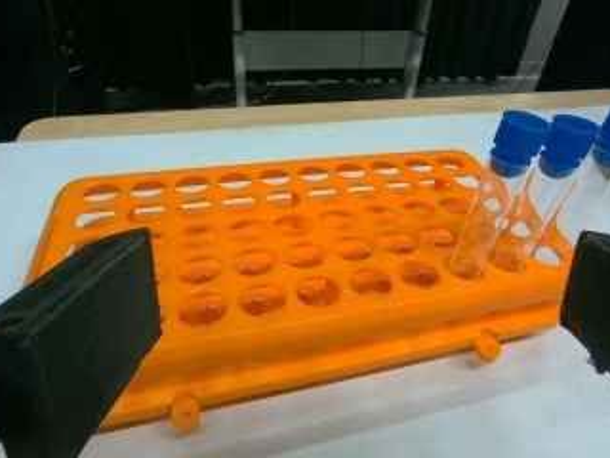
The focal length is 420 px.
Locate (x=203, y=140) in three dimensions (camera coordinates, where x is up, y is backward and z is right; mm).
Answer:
(78, -367, -89)

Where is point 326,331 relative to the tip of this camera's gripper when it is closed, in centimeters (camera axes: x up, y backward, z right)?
(-3.1, -4.5, -0.5)

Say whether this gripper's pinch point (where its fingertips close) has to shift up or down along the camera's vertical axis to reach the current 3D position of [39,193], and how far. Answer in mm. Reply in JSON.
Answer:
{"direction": "up", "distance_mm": 32}

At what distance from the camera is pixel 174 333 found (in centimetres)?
14.9

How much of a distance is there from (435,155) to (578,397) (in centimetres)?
15.5

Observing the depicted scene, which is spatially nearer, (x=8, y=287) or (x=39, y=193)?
(x=8, y=287)

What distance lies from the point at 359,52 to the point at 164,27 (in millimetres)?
768

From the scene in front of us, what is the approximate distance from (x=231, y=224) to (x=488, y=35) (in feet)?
8.458

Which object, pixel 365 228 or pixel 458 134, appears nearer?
pixel 365 228

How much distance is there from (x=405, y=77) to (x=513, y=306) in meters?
1.804

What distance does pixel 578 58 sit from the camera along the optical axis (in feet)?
4.251

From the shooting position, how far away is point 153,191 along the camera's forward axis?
0.228 meters

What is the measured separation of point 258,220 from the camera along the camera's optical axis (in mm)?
203

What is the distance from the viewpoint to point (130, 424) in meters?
0.170

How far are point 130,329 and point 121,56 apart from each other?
75.98 inches

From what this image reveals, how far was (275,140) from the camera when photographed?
37.5 cm

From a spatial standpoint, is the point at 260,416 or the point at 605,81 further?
the point at 605,81

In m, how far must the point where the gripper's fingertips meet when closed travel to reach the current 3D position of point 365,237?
0.083

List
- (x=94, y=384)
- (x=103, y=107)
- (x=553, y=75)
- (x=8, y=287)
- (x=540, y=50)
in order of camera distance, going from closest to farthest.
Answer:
(x=94, y=384) < (x=8, y=287) < (x=553, y=75) < (x=103, y=107) < (x=540, y=50)

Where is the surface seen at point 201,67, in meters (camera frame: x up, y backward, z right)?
(0.783, -2.031, -0.504)

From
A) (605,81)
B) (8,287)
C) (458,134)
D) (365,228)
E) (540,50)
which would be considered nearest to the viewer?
(365,228)

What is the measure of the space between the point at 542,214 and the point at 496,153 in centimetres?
4.1

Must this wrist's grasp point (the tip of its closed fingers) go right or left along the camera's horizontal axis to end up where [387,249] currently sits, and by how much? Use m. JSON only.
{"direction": "right", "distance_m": 0.026}

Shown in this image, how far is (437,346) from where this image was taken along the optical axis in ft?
0.601

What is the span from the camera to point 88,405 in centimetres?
6.7

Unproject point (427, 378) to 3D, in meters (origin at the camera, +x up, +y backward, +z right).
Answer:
(-0.070, -0.192, 0.058)

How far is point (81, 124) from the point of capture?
0.422 meters
